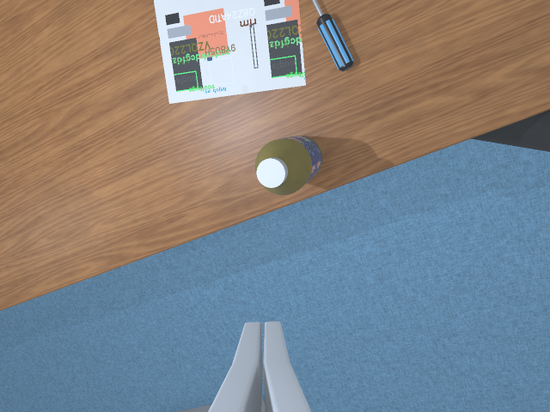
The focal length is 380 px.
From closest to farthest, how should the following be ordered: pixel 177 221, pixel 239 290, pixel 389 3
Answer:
pixel 389 3 < pixel 177 221 < pixel 239 290

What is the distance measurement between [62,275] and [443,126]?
67.9cm

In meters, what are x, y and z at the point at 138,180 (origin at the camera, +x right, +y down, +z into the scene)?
(-0.221, -0.041, 0.623)

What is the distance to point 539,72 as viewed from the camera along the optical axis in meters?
0.463

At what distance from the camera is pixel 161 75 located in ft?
1.891

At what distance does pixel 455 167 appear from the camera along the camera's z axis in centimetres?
125.5

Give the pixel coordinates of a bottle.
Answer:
(288,164)

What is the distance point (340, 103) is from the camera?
52.5 cm

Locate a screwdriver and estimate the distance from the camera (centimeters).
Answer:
(333,40), 49.0 centimeters

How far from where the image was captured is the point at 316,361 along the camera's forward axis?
152.3 centimetres

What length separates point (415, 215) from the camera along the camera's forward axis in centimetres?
131.7

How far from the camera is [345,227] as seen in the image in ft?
4.535

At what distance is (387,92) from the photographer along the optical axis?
1.666ft

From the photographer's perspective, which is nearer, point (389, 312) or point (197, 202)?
point (197, 202)

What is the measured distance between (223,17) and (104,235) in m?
0.405

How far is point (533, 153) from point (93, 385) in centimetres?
205.8

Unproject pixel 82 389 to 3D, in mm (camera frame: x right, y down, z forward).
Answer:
(-930, 885, 1853)

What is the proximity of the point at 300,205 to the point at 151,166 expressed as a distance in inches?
33.32

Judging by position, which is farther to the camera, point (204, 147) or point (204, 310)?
point (204, 310)
